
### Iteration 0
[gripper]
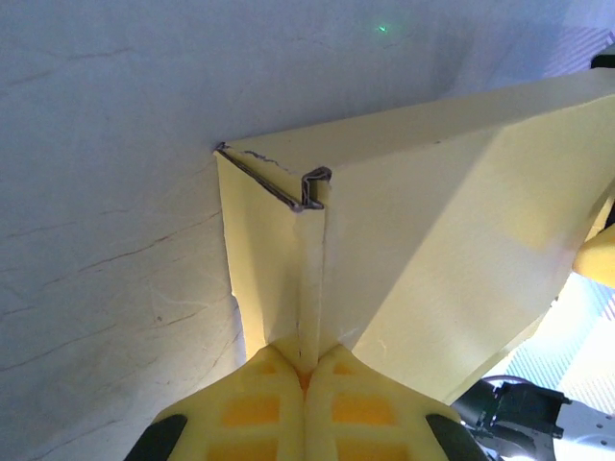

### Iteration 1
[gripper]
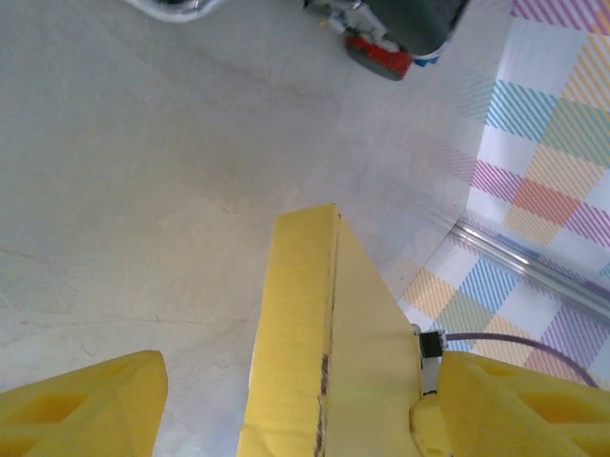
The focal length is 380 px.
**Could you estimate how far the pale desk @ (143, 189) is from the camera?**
0.172 m.

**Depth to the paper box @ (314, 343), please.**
0.135 m.

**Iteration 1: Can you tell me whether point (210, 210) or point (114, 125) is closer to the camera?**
Point (114, 125).

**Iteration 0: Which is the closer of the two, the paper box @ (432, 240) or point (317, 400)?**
Point (317, 400).

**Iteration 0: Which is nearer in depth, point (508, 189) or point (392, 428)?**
Point (392, 428).

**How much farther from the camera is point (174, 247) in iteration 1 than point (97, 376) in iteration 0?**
0.130 m.

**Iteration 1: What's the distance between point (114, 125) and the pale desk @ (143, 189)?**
0.035 m.

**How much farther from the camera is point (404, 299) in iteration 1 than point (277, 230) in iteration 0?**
0.761 m.

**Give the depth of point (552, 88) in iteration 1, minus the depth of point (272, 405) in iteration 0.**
0.373 m.

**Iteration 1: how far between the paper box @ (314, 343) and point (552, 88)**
0.475 m.

